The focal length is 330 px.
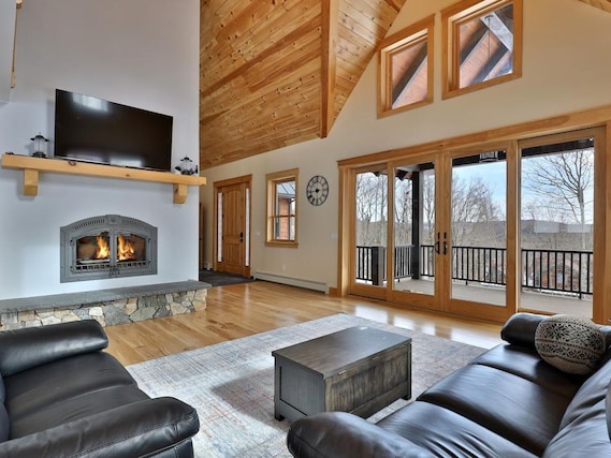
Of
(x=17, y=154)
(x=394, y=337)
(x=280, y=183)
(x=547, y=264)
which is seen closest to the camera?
(x=394, y=337)

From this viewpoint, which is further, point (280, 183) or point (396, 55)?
point (280, 183)

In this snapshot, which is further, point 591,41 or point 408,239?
point 408,239

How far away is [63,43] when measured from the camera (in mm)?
3742

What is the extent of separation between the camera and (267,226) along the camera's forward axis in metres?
7.18

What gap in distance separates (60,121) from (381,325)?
433cm

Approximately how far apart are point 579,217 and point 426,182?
1749 mm

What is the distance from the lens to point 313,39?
487 centimetres

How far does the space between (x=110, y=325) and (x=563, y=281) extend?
541cm

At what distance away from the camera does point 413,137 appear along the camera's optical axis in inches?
191

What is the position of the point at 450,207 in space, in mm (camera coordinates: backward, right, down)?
(-4546, 1942, -290)

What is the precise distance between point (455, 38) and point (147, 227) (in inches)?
192

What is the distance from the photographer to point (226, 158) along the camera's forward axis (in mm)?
8050

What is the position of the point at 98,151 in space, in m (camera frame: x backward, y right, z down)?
(-3.83, -2.46, -0.92)

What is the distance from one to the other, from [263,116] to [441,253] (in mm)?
4092

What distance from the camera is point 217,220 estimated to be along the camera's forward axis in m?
8.54

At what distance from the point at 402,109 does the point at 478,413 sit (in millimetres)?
4482

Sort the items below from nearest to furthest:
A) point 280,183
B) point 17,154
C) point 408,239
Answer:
point 17,154, point 408,239, point 280,183

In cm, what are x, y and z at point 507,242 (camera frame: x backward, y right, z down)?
(-411, 243, 17)

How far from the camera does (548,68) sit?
3.77 m

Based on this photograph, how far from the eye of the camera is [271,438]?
1.81 m

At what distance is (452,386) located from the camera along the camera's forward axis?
1.53 metres

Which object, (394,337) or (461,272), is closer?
(394,337)
